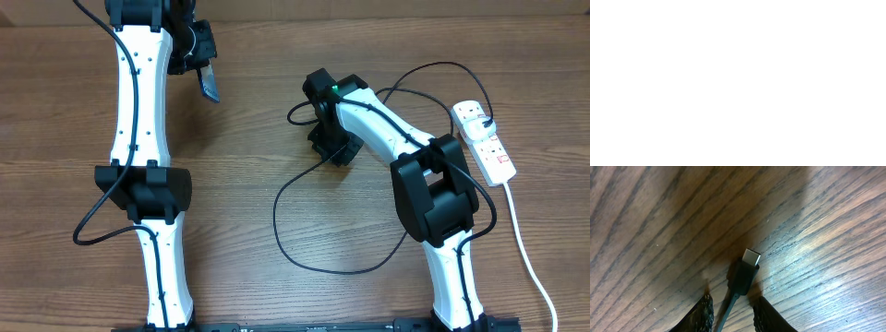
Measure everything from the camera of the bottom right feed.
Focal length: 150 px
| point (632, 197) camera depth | 7 centimetres. |
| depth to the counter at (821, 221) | 7 centimetres. |
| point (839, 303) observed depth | 10 centimetres. |
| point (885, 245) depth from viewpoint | 8 centimetres. |
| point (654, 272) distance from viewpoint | 9 centimetres. |
